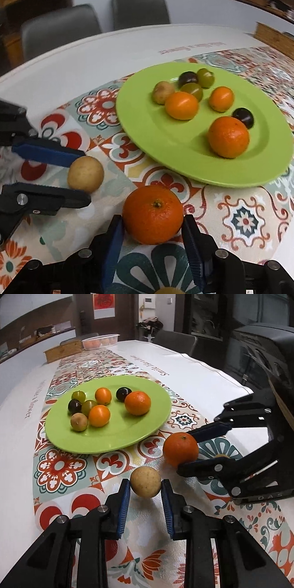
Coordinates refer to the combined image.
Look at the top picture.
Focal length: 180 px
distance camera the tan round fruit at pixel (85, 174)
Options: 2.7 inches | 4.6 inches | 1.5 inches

4.6 inches

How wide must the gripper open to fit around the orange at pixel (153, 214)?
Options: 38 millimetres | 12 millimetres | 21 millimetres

38 millimetres

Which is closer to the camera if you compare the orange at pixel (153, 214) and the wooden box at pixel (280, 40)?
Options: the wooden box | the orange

the orange

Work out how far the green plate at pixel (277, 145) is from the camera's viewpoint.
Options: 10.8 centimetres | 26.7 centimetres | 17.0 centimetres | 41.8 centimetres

17.0 centimetres

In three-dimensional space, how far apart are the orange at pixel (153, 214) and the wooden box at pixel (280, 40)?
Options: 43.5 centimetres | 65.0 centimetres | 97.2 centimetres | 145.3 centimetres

97.2 centimetres

